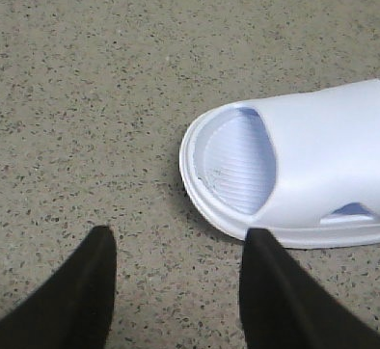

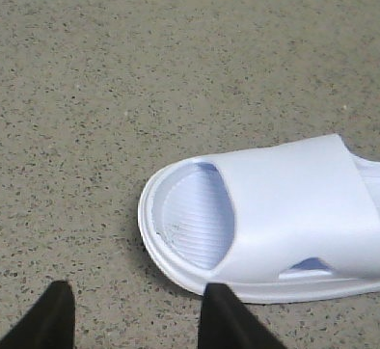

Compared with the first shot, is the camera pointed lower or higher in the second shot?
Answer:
Higher.
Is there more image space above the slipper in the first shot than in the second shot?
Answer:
No.
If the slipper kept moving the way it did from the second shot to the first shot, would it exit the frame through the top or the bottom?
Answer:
The top.
